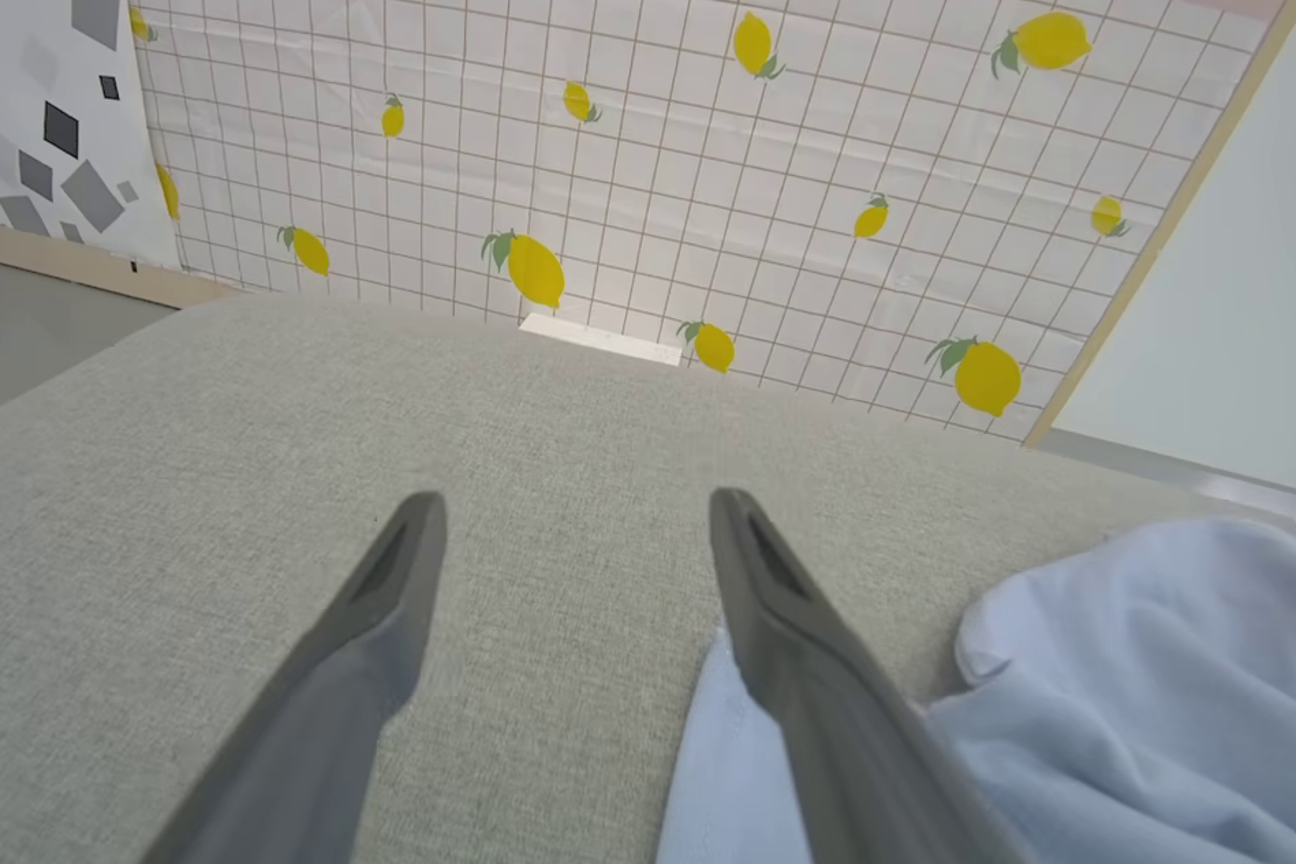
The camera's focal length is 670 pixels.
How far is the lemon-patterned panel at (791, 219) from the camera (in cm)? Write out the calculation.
Physical size ≈ 124.7 cm
Edge pixels: (180, 219), (1161, 219)
Size in pixels = 1161 - 180 = 981 px
Depth = focal length * physical size / size in pixels = 670 * 124.7 / 981 = 85.2 cm
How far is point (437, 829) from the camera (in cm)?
16.2
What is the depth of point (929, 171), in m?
0.715
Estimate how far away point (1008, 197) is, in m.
0.709
